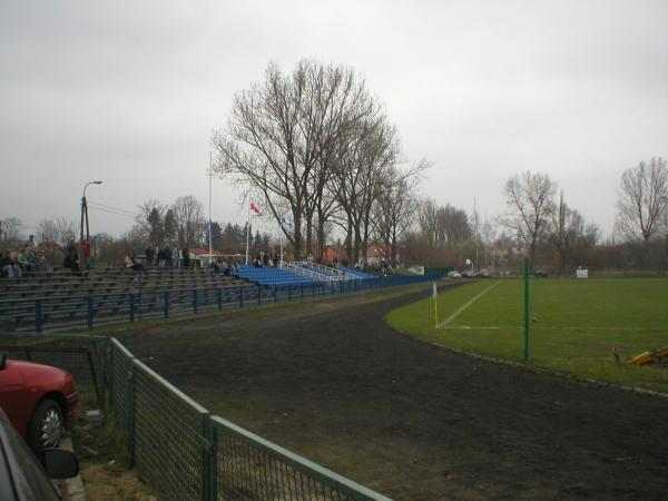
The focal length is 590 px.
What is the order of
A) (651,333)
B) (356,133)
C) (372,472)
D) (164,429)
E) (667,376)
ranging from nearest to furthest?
(164,429)
(372,472)
(667,376)
(651,333)
(356,133)

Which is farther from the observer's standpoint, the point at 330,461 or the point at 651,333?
the point at 651,333

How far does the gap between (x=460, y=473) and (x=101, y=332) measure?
1629cm

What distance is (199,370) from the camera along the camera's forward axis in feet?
41.6

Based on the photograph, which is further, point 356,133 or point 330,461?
point 356,133

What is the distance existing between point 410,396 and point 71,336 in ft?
18.2

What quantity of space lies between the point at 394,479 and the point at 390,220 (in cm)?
7421

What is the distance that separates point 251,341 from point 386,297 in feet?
88.6

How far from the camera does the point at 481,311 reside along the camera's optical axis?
30453mm

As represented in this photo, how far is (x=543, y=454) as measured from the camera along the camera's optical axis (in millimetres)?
6863

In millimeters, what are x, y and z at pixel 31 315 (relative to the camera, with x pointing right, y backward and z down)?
(-9222, -18000, 1987)

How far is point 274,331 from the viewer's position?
21047mm

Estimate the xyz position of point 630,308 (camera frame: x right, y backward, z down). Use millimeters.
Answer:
(14498, -28828, 2856)

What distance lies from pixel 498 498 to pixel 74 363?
6793 mm

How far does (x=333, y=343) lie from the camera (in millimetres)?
17578

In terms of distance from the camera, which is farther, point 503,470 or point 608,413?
point 608,413

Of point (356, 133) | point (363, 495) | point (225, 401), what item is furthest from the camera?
point (356, 133)

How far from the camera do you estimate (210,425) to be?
355 cm

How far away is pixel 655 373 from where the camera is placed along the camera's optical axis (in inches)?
470

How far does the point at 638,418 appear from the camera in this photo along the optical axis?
8.61m

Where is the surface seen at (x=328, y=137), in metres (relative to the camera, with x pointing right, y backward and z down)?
(-0.42, -49.25, -9.43)

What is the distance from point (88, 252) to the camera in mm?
30375

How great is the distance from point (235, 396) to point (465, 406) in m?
3.82
